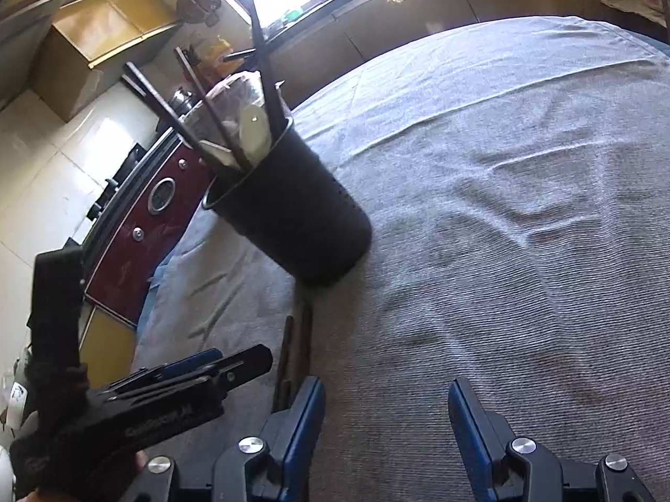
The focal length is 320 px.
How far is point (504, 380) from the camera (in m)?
0.14
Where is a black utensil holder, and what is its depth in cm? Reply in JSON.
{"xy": [288, 206], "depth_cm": 18.2}
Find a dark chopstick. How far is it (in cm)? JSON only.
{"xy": [244, 164], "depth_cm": 20.6}
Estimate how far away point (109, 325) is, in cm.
42.1
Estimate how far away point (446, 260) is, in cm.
19.1
